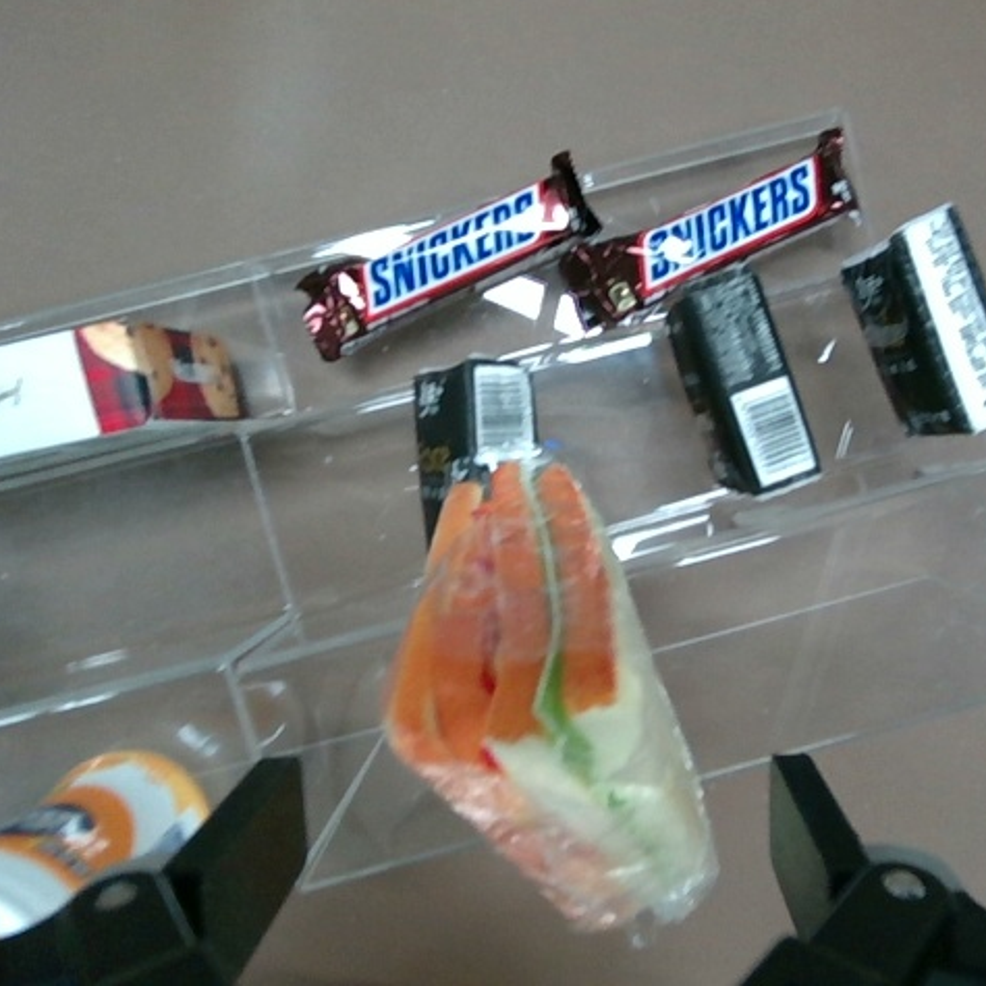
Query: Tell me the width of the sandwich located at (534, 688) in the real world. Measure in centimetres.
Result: The sandwich located at (534, 688): about 5.5 cm.
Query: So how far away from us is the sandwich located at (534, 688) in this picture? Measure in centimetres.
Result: 16.0 cm.
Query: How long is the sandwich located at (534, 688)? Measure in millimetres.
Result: close to 135 mm
